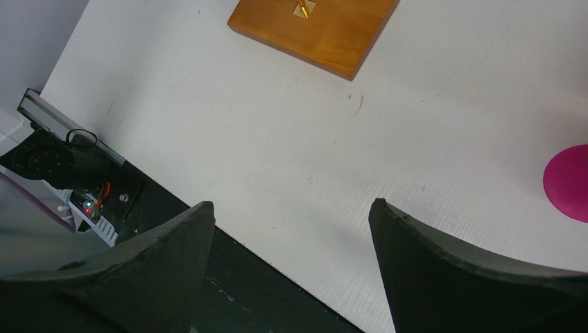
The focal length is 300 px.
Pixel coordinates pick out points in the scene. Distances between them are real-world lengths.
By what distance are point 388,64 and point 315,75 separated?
0.306 ft

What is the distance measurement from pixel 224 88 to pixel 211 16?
0.134m

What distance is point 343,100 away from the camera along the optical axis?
38.0 centimetres

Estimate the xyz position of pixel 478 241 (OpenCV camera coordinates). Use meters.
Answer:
(0.188, 0.074, 0.304)

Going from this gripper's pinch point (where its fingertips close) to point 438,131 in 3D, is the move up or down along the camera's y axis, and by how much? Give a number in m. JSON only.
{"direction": "up", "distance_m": 0.060}

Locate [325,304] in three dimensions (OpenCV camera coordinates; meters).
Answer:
(0.036, 0.157, 0.346)

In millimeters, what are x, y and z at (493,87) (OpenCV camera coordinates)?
(216, -88, 322)

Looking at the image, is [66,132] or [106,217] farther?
[66,132]

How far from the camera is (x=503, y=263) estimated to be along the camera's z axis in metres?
0.069

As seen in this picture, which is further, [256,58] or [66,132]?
[66,132]

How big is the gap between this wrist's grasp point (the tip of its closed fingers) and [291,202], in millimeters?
233

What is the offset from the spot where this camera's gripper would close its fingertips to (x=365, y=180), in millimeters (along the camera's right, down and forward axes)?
(85, -5, 204)

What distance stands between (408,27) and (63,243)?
0.639m

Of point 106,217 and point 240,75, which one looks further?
point 106,217

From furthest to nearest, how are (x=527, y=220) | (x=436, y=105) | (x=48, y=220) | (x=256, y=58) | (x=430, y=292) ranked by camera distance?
(x=48, y=220), (x=256, y=58), (x=436, y=105), (x=527, y=220), (x=430, y=292)

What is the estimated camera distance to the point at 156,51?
513 mm

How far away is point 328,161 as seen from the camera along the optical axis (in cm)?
37.4

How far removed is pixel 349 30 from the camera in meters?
0.371

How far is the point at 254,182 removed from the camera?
0.404 metres

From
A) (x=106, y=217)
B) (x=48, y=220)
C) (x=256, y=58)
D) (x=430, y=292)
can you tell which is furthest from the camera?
(x=48, y=220)

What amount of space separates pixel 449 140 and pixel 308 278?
227 millimetres

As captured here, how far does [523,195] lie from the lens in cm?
29.7

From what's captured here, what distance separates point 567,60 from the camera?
303 millimetres

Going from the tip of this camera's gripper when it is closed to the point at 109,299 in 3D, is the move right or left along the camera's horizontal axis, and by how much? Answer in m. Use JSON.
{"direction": "left", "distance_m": 0.039}

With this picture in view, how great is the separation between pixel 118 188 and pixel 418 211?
45.1 cm

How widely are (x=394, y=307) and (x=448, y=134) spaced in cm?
27.1

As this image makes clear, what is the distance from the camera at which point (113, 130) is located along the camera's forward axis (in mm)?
519
